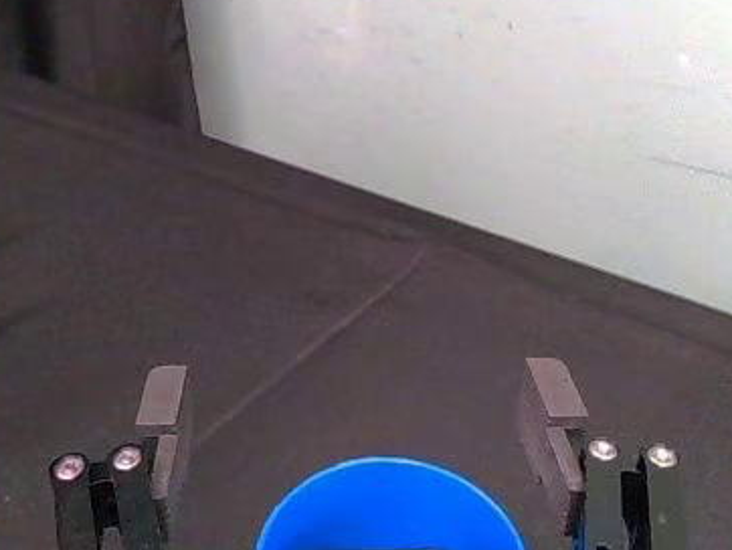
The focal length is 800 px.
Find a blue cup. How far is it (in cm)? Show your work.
Pixel: (391, 512)
Endpoints: (269, 513), (506, 513)
Size in pixels = 506 − 269 = 237 px
True size ≈ 5.9 cm
Depth = focal length × true size / size in pixels = 800 × 5.9 / 237 = 19.9 cm
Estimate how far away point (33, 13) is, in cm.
86.8
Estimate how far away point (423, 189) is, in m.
0.865
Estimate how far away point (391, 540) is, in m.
0.223
